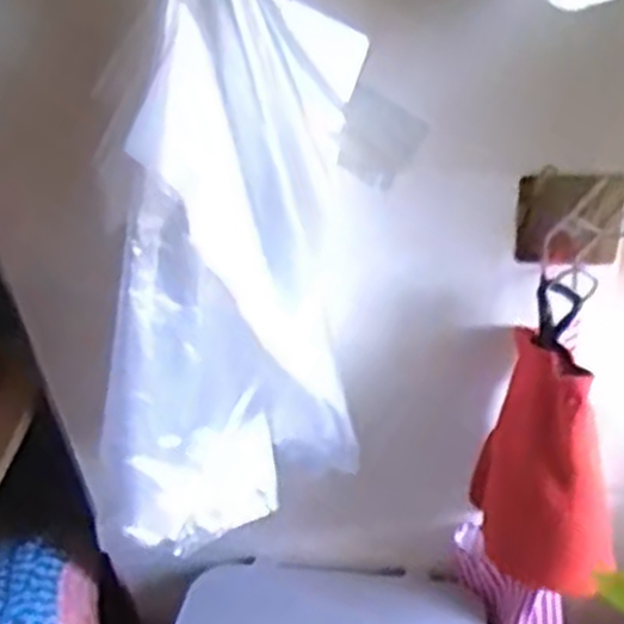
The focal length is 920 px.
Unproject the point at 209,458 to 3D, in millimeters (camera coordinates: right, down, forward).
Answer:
(-72, 104, 643)

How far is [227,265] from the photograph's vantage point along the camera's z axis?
0.54 meters

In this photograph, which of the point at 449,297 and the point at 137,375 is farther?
the point at 449,297

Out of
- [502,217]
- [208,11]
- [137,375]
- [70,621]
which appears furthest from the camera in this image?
[70,621]

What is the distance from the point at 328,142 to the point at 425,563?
47.2 centimetres

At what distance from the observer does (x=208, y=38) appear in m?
0.51

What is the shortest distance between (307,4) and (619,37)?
7.11 inches

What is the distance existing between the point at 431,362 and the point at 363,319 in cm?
7.9

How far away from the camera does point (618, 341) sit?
2.142 ft

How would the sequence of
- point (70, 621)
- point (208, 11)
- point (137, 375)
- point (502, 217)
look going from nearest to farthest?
point (208, 11) < point (137, 375) < point (502, 217) < point (70, 621)

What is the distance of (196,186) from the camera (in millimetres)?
520

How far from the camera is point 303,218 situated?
55.5 centimetres

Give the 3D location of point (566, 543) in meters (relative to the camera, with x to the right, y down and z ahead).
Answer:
(0.180, 0.163, 0.632)

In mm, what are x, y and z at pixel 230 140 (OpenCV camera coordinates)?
(-45, -94, 527)

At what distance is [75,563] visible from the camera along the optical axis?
1.04 meters

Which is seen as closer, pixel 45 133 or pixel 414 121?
pixel 414 121

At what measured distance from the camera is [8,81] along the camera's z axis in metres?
0.64

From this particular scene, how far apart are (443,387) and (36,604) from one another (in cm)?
52.7

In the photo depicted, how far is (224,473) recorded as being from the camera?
0.65 m

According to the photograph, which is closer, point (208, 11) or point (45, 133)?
point (208, 11)

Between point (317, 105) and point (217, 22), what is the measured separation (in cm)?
6.9

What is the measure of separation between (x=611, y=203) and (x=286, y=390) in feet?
0.85

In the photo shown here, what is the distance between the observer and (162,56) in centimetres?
50.7
